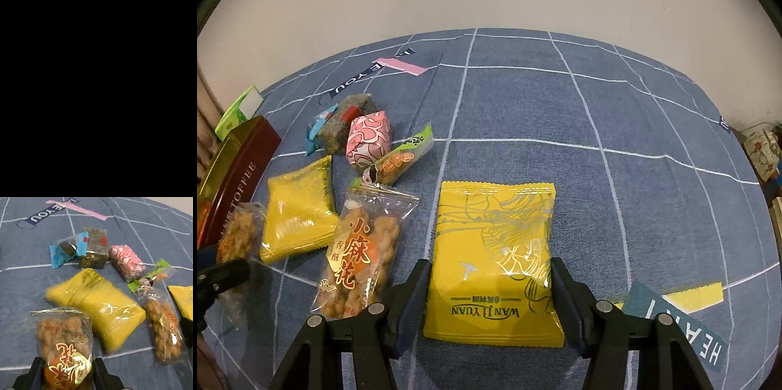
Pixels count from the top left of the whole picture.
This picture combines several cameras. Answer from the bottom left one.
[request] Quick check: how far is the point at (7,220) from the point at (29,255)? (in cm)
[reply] 11.3
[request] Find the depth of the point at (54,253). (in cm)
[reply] 21.2
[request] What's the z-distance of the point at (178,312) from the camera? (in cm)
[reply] 21.3
